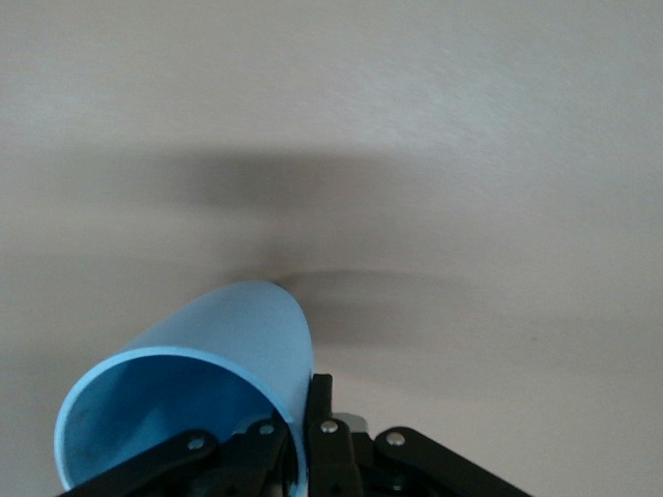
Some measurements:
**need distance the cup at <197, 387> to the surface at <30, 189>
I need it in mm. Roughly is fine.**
Around 160 mm.

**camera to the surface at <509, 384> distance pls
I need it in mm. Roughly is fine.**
Around 248 mm.

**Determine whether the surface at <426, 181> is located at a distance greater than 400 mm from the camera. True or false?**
False.

